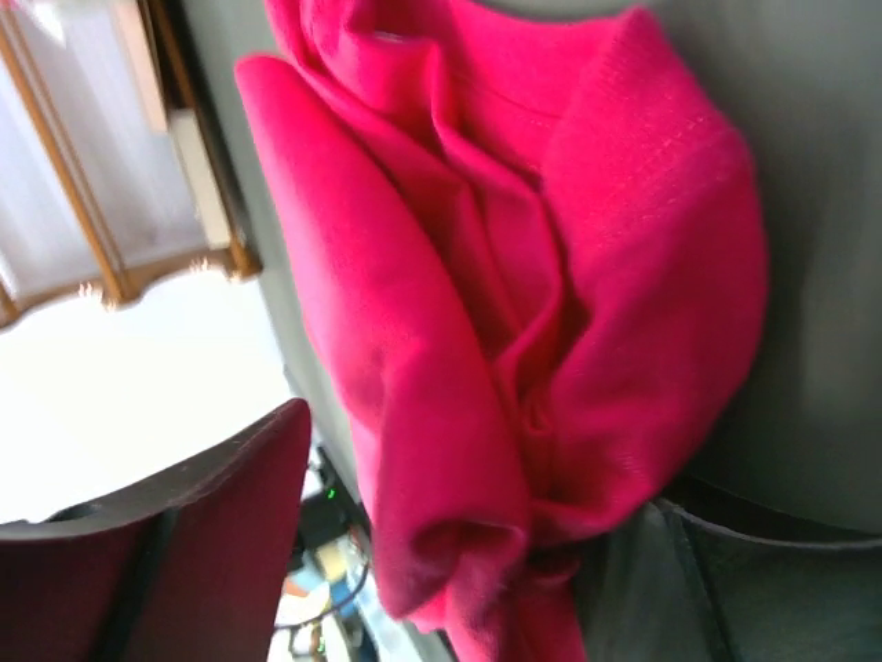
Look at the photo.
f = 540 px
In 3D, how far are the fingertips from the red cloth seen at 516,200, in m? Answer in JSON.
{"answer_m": 0.071}
